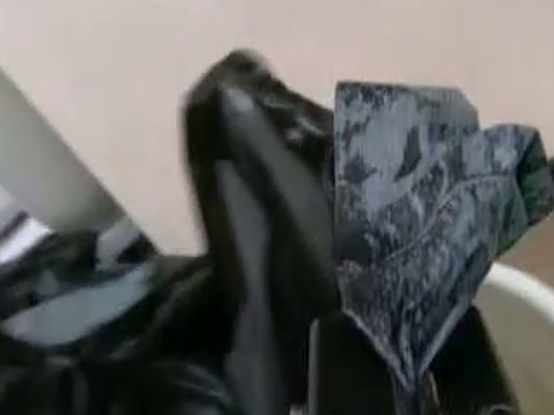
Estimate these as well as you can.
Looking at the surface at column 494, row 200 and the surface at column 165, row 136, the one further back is the surface at column 165, row 136.
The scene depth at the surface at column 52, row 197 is 115.4 centimetres.
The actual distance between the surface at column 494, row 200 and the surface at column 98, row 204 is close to 112.7 centimetres.
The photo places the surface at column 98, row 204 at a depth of 116.4 centimetres.
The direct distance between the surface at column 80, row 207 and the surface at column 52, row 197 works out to 5.3 centimetres.
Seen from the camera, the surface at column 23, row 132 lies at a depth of 108.0 centimetres.
